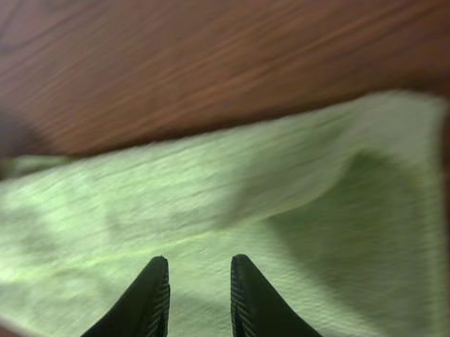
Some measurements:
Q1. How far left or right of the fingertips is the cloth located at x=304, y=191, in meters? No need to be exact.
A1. Right 0.04 meters.

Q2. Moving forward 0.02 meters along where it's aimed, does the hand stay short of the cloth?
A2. Yep.

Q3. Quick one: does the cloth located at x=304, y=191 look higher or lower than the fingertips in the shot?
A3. Higher.

